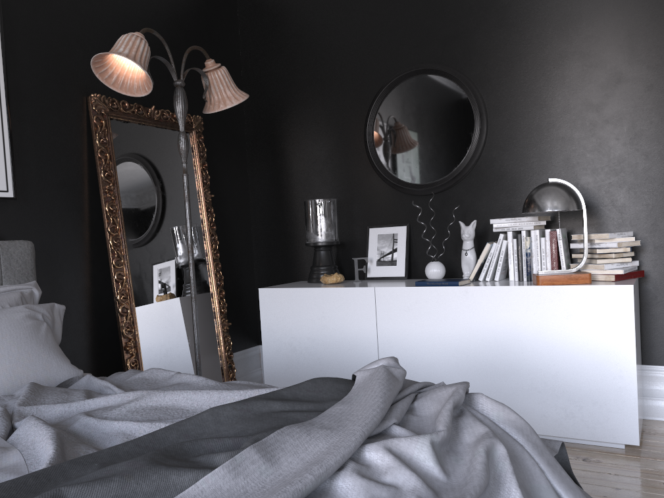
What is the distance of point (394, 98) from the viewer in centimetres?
426

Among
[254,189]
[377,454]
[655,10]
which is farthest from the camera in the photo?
[254,189]

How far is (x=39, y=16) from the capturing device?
3.39m

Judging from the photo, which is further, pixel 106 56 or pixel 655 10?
pixel 655 10

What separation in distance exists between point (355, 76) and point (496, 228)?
1.65 metres

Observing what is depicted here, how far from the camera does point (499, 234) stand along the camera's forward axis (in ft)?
13.0

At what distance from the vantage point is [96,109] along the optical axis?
11.9 ft

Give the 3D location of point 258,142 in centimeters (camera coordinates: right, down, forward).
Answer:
(-62, -90, 493)

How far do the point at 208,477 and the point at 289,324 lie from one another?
9.31 ft

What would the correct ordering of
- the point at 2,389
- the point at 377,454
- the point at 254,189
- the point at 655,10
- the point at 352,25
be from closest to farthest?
the point at 377,454 → the point at 2,389 → the point at 655,10 → the point at 352,25 → the point at 254,189

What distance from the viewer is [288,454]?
1379mm

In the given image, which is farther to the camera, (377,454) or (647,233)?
(647,233)

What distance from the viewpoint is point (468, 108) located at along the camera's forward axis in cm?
400

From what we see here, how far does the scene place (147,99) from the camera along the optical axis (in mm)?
4059

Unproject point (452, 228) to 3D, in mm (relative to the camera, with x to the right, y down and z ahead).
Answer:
(850, -144, 4122)

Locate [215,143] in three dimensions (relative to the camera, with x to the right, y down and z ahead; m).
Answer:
(-0.92, -0.83, 4.65)

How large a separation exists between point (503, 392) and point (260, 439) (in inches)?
90.2

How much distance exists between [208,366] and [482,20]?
3.06 metres

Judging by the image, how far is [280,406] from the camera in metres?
1.74

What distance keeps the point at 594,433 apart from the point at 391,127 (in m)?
2.42

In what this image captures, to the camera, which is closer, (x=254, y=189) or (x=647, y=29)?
(x=647, y=29)

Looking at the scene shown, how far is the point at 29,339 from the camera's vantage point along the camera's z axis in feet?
8.09

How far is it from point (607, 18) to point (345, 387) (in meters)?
2.95
